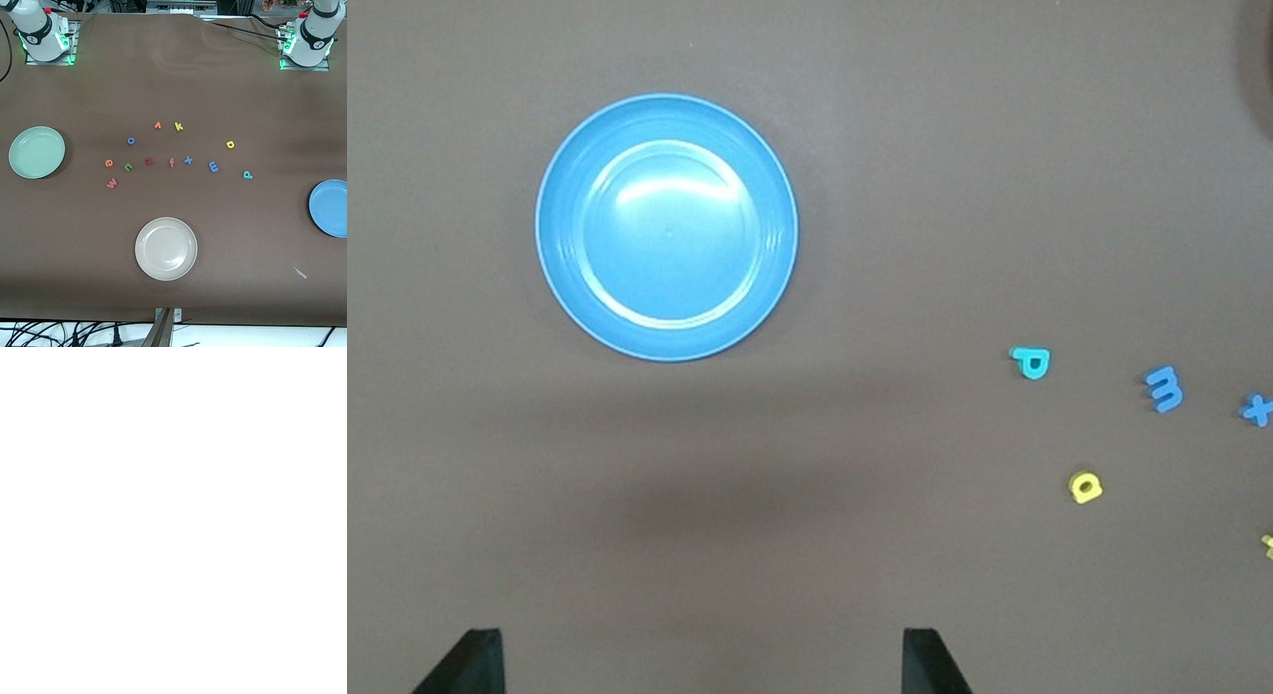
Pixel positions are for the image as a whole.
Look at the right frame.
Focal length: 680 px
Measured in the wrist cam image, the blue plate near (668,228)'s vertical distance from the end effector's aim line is 154 mm up.
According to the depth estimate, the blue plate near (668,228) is 530 mm from the camera.
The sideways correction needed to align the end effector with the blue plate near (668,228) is 53 mm to the left.
